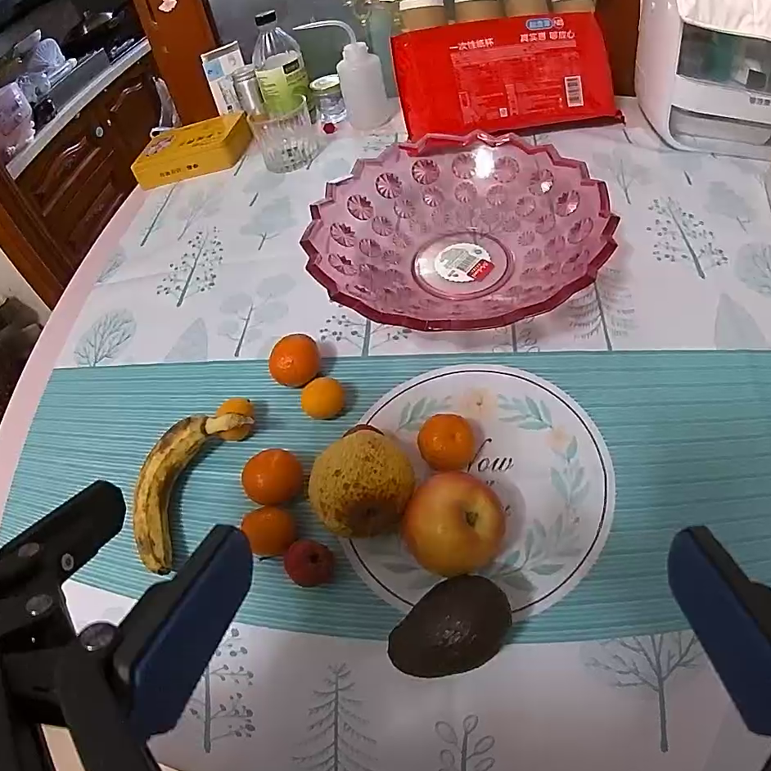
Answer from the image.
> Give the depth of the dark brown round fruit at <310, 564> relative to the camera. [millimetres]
300 mm.
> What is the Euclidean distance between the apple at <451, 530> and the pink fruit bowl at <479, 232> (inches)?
12.6 in.
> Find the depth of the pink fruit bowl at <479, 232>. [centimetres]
49.3 cm.
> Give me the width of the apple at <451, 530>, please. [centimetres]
6.2 cm.
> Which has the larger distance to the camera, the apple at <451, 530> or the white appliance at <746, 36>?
The white appliance.
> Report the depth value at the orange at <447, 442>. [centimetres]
33.8 cm.
